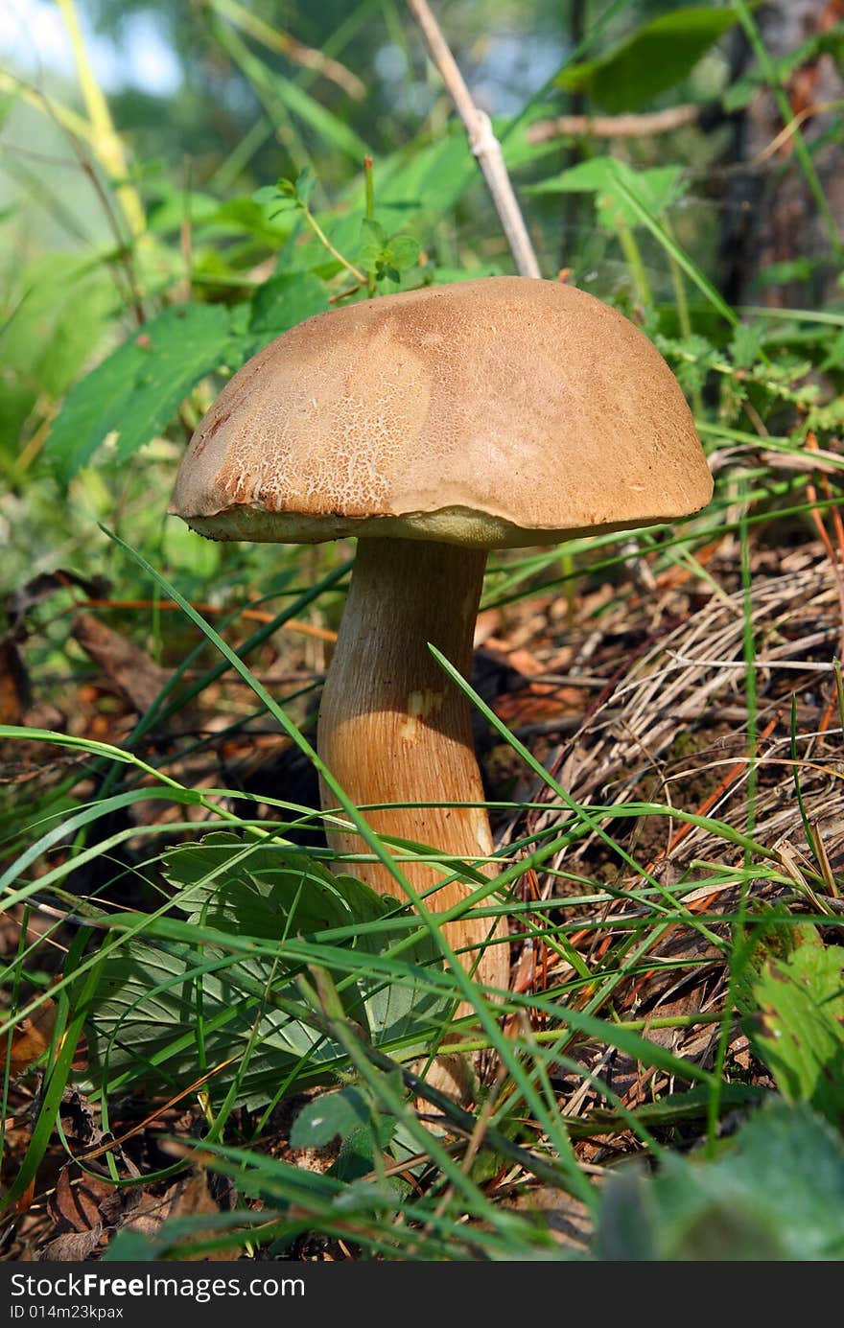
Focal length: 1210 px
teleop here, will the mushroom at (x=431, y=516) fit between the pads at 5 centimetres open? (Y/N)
N
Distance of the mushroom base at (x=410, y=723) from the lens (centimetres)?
24.8 centimetres
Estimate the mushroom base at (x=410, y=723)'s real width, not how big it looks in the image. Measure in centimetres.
3.2 centimetres
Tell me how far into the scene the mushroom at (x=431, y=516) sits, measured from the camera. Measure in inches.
7.9 inches
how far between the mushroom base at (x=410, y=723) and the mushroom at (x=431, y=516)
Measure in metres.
0.061 metres
